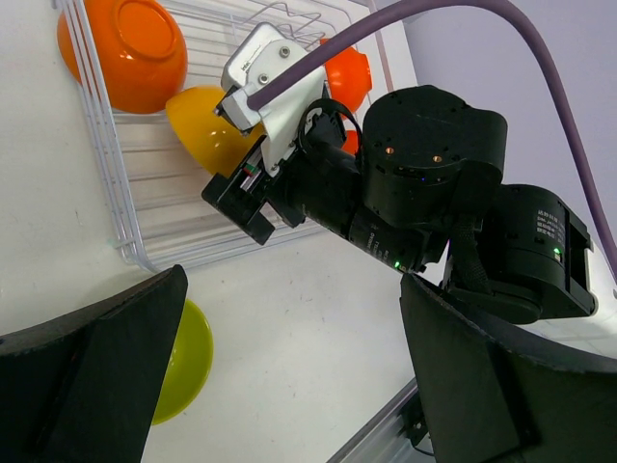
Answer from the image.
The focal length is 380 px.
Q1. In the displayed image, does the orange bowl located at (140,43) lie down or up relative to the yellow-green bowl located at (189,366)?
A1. Up

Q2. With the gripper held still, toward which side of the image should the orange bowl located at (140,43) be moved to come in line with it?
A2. Right

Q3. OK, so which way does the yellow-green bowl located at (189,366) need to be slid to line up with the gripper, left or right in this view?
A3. Right

